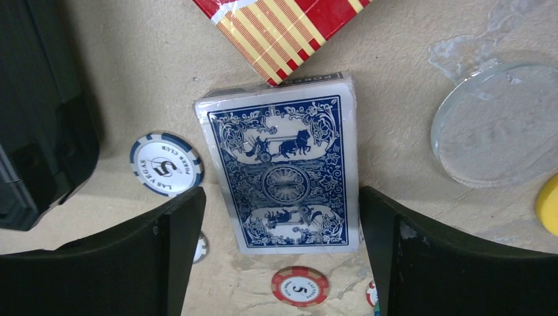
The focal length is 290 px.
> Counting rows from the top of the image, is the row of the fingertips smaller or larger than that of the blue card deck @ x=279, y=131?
Larger.
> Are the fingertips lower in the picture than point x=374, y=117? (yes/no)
Yes.
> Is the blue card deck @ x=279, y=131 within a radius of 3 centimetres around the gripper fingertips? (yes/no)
No.
